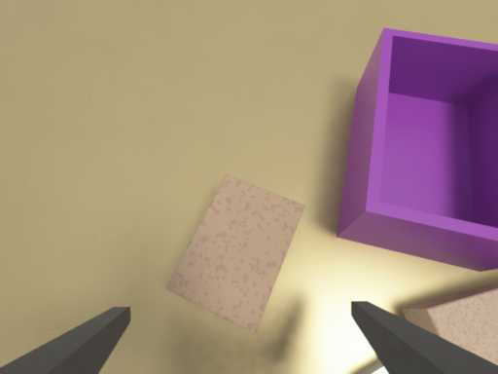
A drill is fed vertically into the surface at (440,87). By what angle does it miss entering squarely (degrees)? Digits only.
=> 90
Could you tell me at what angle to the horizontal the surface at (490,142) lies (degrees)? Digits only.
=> 90
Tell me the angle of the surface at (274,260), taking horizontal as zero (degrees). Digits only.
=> 0
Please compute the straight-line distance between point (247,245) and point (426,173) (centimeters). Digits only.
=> 14.9
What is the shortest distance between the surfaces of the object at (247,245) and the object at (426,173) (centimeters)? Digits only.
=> 2.9
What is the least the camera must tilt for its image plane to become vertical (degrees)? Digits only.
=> 66
